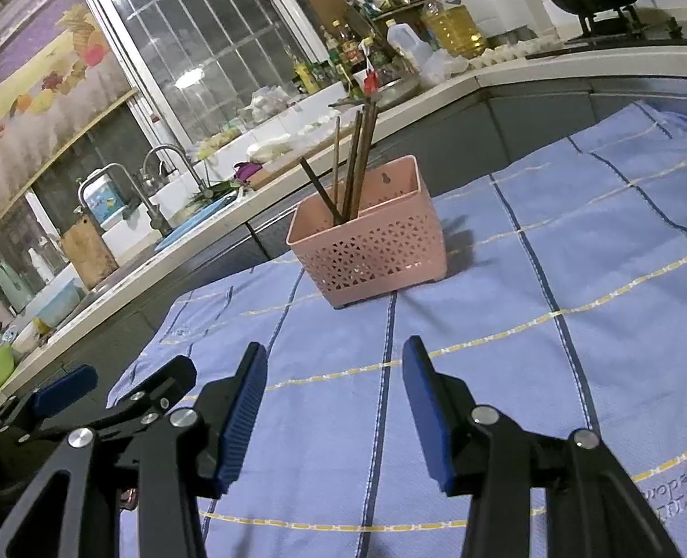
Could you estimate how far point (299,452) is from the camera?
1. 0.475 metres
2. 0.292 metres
2. 0.292 metres
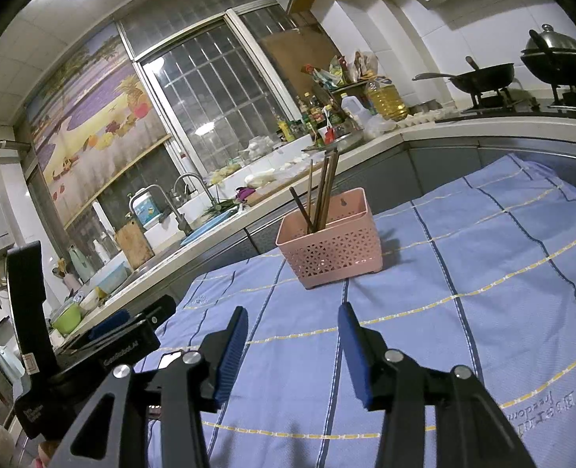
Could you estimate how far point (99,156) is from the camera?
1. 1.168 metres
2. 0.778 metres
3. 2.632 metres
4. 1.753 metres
1. 1.168 metres
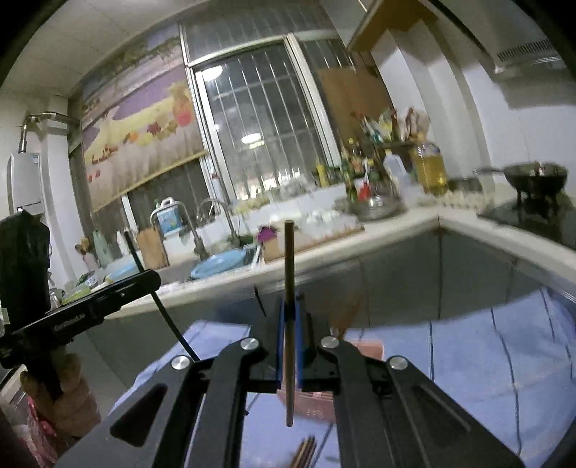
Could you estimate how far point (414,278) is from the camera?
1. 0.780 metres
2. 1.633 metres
1. 0.780 metres
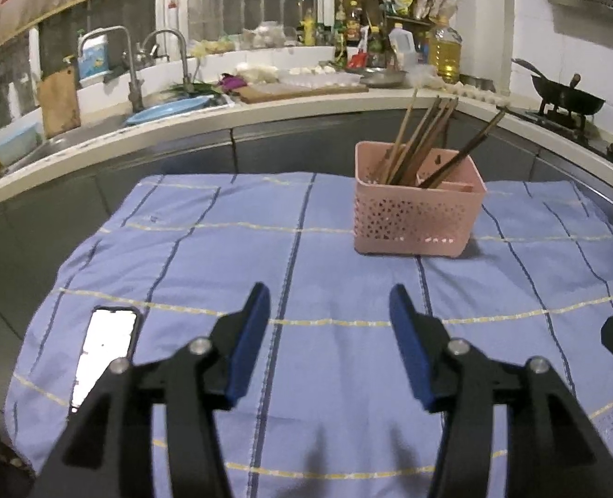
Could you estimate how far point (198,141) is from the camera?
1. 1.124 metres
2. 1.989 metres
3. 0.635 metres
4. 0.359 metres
3. 0.635 metres
